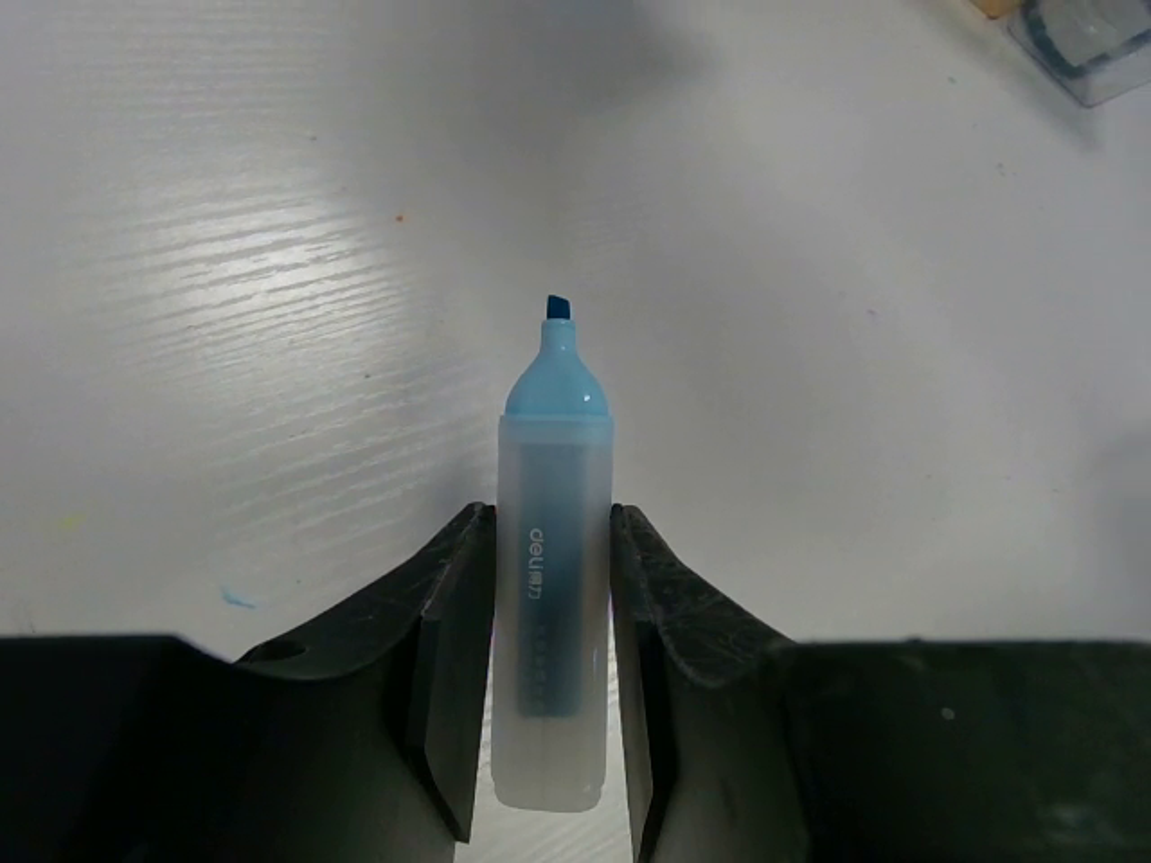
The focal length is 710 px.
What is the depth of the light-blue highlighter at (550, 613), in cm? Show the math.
Physical size ≈ 10.5 cm
Endpoints: (546, 809), (558, 299)
Size in pixels = √((558 - 546)² + (809 - 299)²) = 510 px
Distance from the camera = focal length × physical size / size in pixels = 710 × 10.5 / 510 = 14.6 cm
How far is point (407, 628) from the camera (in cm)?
8.1
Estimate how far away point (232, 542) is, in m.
0.151
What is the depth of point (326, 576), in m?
0.159
